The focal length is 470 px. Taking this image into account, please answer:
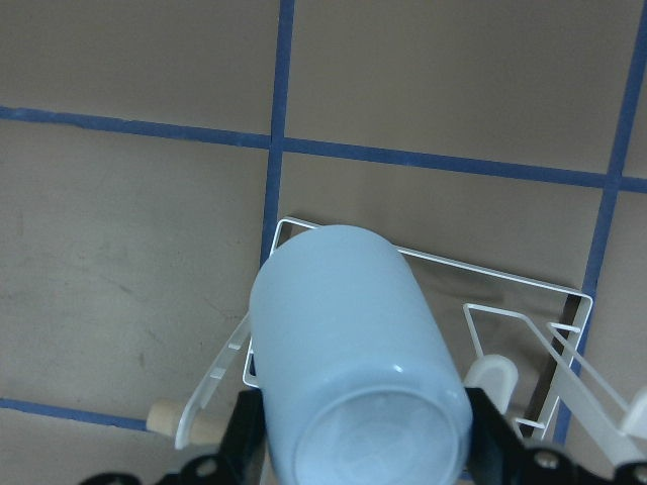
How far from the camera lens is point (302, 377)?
12.3 centimetres

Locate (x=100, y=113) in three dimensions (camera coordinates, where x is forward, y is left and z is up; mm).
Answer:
(343, 164, 94)

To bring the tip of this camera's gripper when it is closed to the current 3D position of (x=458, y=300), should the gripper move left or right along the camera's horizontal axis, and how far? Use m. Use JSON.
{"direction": "right", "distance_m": 0.086}

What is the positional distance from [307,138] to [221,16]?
10.2 centimetres

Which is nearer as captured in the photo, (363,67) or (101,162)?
(363,67)

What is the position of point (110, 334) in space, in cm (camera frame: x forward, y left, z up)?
(37.4, 17.1, -7.4)

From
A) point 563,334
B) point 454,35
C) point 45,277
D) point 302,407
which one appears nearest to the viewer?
point 302,407

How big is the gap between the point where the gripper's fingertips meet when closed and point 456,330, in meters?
0.21

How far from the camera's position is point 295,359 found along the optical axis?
129mm

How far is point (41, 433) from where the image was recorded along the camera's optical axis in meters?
0.40

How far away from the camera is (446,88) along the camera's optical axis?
1.053ft

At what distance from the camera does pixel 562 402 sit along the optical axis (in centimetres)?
35.5

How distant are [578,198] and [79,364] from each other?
40.1cm

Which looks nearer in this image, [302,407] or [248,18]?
[302,407]

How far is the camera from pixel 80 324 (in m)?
0.38

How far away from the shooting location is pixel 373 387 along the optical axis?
116 millimetres

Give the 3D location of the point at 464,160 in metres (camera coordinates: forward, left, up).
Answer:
(0.328, -0.097, 0.058)

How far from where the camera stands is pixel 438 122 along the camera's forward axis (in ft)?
1.07

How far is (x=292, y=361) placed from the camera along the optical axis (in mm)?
130

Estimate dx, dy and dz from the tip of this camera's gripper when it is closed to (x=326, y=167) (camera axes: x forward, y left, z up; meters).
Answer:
(0.177, 0.011, 0.112)

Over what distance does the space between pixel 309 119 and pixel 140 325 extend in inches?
8.16

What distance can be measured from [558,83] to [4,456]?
1.742 ft

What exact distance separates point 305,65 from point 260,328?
8.98 inches

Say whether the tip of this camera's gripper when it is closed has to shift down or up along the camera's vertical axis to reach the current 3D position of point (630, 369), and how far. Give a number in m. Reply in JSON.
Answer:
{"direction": "down", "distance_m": 0.036}

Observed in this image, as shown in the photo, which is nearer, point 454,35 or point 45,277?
point 454,35

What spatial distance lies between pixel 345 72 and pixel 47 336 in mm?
312

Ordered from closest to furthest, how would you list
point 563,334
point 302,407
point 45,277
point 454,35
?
point 302,407, point 454,35, point 563,334, point 45,277
